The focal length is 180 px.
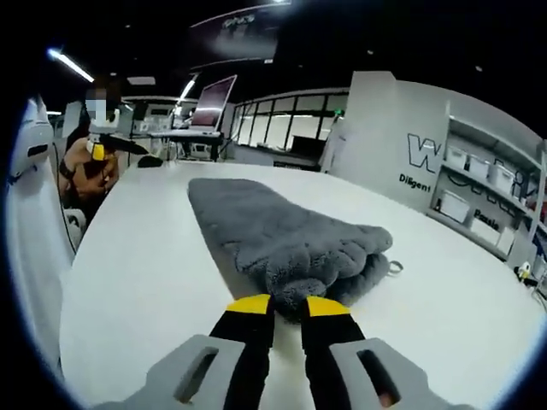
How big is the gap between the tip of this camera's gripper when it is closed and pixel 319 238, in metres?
0.048

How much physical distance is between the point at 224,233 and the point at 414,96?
10.326 feet

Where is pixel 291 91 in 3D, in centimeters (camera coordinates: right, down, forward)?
(24.1, -347.7, 437.7)

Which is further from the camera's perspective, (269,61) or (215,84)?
(215,84)

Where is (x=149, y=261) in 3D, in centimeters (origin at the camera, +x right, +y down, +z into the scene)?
(-13.7, 5.1, 14.4)

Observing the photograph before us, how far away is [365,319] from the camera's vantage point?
0.447 ft

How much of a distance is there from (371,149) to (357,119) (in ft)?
1.894

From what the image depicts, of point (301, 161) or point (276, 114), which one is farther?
point (276, 114)

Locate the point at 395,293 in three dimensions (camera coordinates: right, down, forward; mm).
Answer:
(138, 100, 176)

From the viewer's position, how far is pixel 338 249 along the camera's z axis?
142 millimetres

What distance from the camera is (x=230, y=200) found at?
0.260m

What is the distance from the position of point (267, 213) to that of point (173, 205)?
18.3cm

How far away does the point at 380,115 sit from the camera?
224.9 cm

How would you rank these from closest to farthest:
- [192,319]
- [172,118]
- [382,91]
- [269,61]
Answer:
[192,319]
[269,61]
[382,91]
[172,118]

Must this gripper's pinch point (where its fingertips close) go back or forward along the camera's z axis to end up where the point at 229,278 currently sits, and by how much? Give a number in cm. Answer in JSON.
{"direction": "forward", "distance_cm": 3.2}

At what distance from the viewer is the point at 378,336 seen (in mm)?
116

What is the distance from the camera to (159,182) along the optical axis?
372 millimetres

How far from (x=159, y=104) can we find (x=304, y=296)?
22.492 ft

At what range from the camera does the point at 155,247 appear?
0.166 m

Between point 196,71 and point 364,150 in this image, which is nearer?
point 196,71

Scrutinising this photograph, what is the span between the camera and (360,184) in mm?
2718

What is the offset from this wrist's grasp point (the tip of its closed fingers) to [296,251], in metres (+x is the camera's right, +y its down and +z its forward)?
(-0.002, -0.026, 0.005)

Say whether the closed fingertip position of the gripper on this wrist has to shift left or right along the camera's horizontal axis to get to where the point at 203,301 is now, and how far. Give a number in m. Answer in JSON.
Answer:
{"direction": "left", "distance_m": 0.077}

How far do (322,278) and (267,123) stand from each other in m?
5.925

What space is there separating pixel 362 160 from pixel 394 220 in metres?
2.474

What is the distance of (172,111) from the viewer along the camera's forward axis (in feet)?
14.927

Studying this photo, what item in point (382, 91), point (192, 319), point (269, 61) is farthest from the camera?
point (382, 91)
